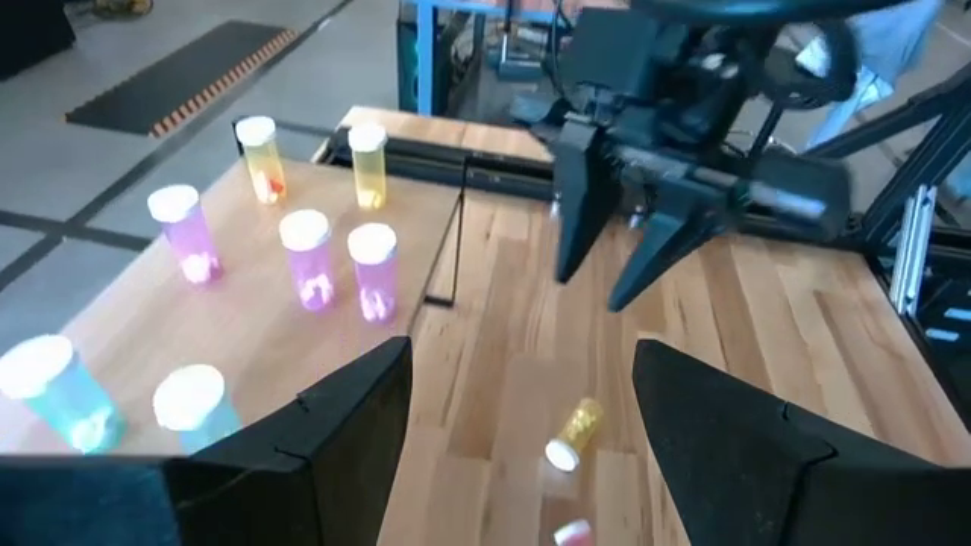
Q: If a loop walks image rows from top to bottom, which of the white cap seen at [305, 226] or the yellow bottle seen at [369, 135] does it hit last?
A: the white cap
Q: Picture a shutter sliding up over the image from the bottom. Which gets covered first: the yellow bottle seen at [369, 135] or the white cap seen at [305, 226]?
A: the white cap
